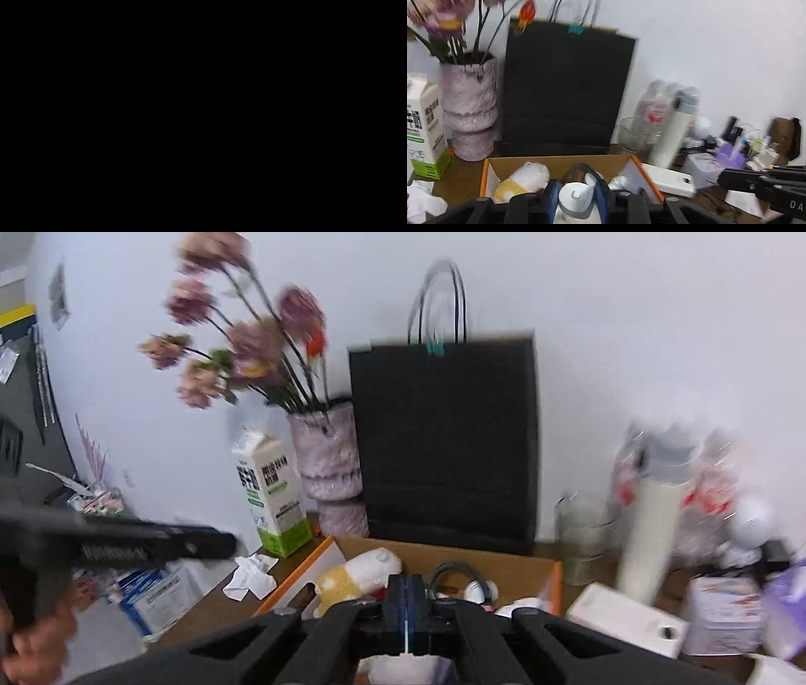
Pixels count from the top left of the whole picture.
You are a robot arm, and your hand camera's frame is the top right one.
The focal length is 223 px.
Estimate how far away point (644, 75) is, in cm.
57.2
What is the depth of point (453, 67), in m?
0.356
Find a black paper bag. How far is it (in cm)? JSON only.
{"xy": [562, 83], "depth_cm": 43.6}
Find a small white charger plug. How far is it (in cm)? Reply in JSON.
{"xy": [575, 196], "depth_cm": 13.2}
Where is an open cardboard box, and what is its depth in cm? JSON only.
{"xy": [556, 165], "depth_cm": 45.8}
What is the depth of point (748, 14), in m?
0.490
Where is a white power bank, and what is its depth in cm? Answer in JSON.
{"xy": [669, 181], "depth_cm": 50.9}
